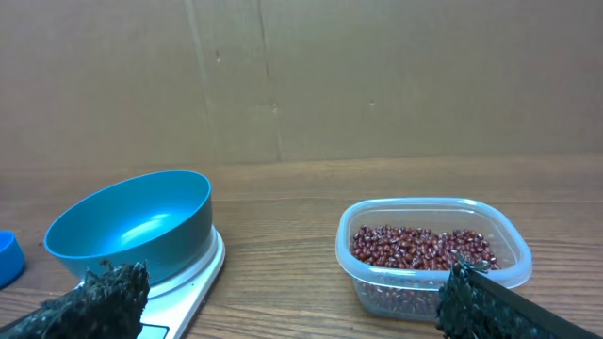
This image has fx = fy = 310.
| the surface at [330, 88] observed depth | 581 mm |
| distance camera to the surface at [446, 160] | 575 mm |
| the surface at [451, 14] camera distance | 495 mm |
| the surface at [314, 264] distance to camera | 366 mm |
| the surface at [112, 291] depth estimate | 76 mm |
| measured depth of the surface at [318, 27] | 541 mm |
